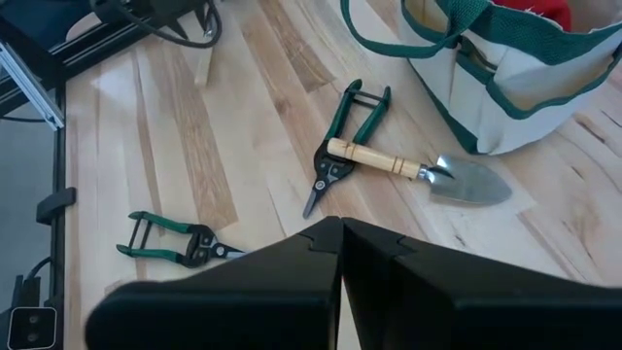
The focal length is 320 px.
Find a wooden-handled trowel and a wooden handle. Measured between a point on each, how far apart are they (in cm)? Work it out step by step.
Wooden-handled trowel: at (463, 181), depth ≈ 29.6 cm
Wooden handle: at (346, 150), depth ≈ 31.8 cm
Difference across the image ≈ 11.2 cm
Depth difference = 31.8 − 29.6 = 2.2 cm
Distance = √(difference across the image² + depth difference²) = √(11.2² + 2.2²) = 11.4 cm
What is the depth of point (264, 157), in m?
0.371
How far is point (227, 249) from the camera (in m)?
0.329
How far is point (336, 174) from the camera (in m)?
0.330
